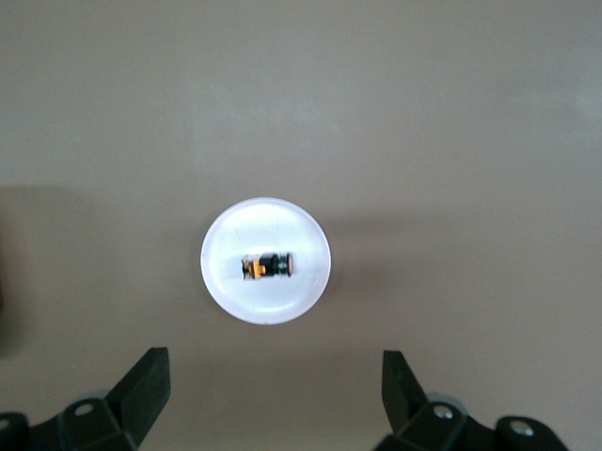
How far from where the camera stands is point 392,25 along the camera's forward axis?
49.0cm

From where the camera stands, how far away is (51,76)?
0.487 meters

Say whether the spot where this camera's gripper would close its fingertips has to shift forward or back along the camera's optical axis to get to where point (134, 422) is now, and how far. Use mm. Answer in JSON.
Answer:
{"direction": "back", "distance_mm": 45}

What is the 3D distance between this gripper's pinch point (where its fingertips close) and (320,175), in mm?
382

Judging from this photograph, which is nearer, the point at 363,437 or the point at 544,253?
the point at 544,253

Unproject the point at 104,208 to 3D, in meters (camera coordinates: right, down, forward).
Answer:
(-0.284, -0.028, 0.518)

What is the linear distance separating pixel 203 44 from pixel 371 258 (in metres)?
0.379

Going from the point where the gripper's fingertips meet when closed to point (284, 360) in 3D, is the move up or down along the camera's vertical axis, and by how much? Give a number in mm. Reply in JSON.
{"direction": "down", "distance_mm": 147}

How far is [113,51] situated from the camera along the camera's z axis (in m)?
0.485

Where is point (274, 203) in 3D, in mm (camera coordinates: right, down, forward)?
(-42, -34, 516)

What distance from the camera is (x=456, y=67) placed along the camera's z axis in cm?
50.0

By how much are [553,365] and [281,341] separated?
0.436m

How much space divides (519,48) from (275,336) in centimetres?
54.2

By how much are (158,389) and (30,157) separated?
514 millimetres

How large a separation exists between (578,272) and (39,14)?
2.779ft

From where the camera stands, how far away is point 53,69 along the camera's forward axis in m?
0.486

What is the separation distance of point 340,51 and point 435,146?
187 mm

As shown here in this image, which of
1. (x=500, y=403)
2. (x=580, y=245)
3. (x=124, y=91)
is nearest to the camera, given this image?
(x=124, y=91)

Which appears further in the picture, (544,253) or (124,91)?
(544,253)

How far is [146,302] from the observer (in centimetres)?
54.2

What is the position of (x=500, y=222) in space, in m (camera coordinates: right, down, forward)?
(0.293, -0.008, 0.537)

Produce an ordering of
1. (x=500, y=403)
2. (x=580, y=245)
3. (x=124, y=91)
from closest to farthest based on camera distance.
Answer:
1. (x=124, y=91)
2. (x=580, y=245)
3. (x=500, y=403)

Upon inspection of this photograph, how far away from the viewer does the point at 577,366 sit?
0.578m

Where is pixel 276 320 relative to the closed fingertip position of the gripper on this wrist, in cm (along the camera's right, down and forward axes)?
(-3.0, 7.8, 37.2)

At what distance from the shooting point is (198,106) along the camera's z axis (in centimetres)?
49.9

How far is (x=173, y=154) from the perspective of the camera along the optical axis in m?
0.509

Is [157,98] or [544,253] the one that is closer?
[157,98]
